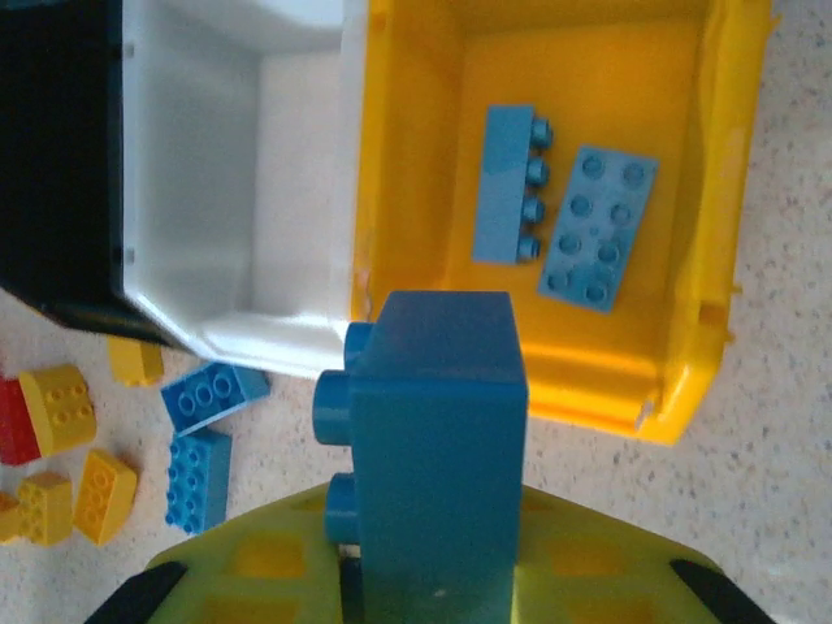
Input: In the camera's frame, what displacement brings the yellow lego at (108, 481) to where the light blue lego at (611, 185) is? Give left/right, up/down and forward/back.
Output: 28.9 centimetres to the right, 16.5 centimetres up, 14.4 centimetres back
Input: Given a maximum jaw aperture of 2 centimetres, is the light blue lego at (611, 185) narrow enough to be grasped between the jaws? Return a boolean.
Output: false
Input: Compared to the yellow container at (640, 77), is the white container at (243, 90) more to the left or to the right in this photo?
Output: left
Input: Does the yellow lego at (108, 481) stay within the width that fits between gripper fingers opened to 2.1 centimetres? Return a boolean.
Output: false
